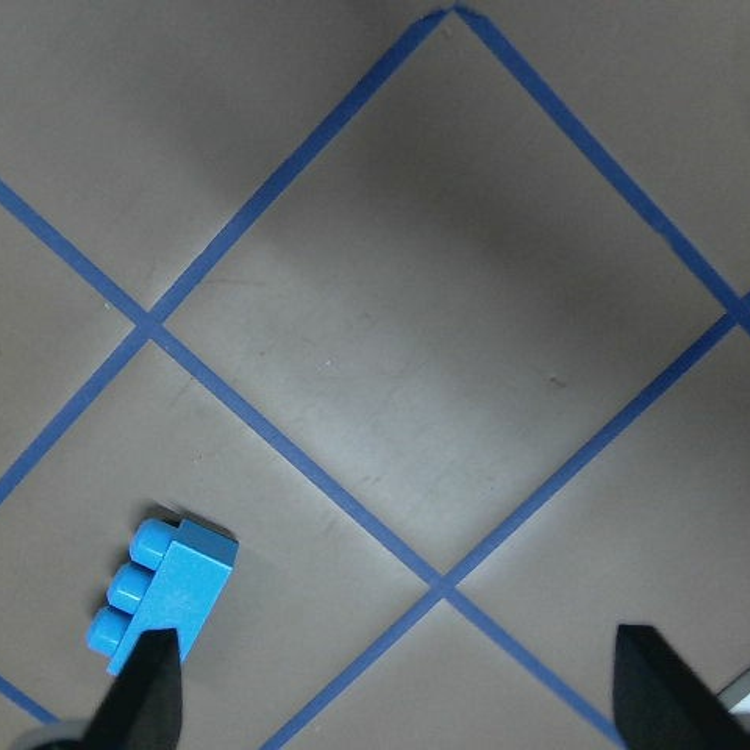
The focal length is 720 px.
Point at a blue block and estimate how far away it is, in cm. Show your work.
Position in the image: (175, 577)
Endpoints: (115, 578), (203, 622)
Apparent span = √((203 − 115)² + (622 − 578)²) = 98 px
Physical span ≈ 5.6 cm
Distance from the camera = focal length × physical span / apparent span = 720 × 5.6 / 98 = 41.1 cm
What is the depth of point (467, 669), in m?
0.46
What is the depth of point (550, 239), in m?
0.40
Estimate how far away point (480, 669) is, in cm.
46.1
